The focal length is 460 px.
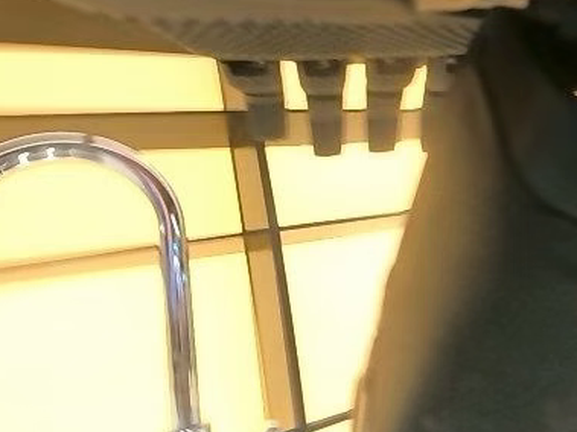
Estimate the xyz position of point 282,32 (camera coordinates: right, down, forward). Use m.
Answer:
(-0.001, -0.030, 0.076)

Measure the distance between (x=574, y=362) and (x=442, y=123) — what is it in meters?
0.042

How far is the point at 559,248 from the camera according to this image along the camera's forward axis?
5.7 centimetres

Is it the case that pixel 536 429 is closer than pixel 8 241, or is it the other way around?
pixel 536 429

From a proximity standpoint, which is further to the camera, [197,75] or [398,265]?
[197,75]

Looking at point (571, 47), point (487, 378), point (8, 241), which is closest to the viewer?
point (571, 47)

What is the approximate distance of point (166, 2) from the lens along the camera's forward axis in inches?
2.55

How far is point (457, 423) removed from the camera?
0.084 metres

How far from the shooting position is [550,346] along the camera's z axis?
66mm

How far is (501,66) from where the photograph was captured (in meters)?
0.059

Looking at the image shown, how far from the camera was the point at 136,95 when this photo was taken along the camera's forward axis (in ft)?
2.014

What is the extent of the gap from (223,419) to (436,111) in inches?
21.90

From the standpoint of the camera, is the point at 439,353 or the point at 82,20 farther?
the point at 82,20

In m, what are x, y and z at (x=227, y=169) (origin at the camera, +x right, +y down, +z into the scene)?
(-0.079, -0.061, 0.637)

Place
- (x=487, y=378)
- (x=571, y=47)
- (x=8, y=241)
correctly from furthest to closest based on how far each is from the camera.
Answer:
(x=8, y=241) > (x=487, y=378) > (x=571, y=47)

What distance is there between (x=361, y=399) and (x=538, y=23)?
8.7 cm

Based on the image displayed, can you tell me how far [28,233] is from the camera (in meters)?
0.546

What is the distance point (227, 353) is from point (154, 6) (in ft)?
1.829

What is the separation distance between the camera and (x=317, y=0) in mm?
61

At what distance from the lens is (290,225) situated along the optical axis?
633mm

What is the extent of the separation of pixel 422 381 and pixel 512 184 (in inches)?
1.73

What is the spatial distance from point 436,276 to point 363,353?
0.573 m

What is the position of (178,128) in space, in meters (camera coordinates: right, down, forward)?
(-0.139, -0.113, 0.625)
